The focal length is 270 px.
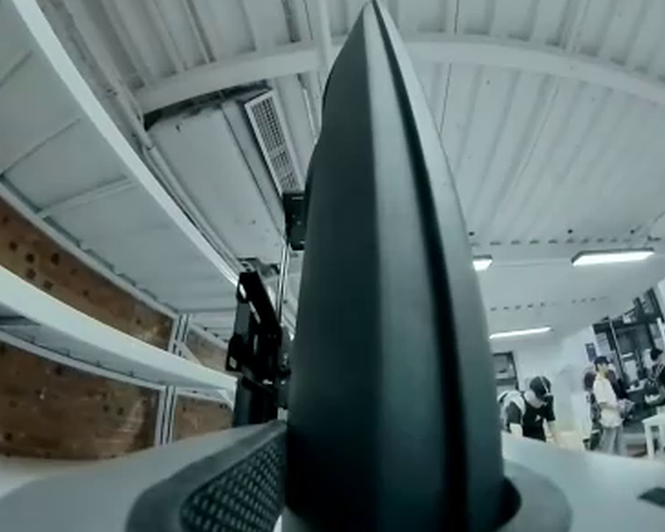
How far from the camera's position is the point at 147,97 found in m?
1.21

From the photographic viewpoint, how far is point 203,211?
1.81 m

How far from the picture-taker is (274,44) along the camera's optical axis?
120.1 centimetres

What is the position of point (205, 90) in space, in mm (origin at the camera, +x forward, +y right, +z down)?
(1205, -637, -883)

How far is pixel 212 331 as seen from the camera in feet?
5.99

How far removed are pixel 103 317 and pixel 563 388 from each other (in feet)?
23.51

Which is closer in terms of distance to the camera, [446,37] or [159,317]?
[446,37]

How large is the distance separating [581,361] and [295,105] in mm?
7139

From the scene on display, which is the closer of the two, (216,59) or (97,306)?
(97,306)

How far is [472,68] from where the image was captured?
124.7 cm

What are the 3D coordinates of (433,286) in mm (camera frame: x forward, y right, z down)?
(81, 31, 6)

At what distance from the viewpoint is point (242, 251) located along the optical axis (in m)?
2.18

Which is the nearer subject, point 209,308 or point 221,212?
point 209,308

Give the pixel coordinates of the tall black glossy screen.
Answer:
[379, 291]

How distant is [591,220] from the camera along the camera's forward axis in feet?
7.01

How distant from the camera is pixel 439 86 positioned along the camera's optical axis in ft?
4.49

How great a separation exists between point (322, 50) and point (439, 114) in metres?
0.83

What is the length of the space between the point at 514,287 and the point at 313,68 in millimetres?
3667
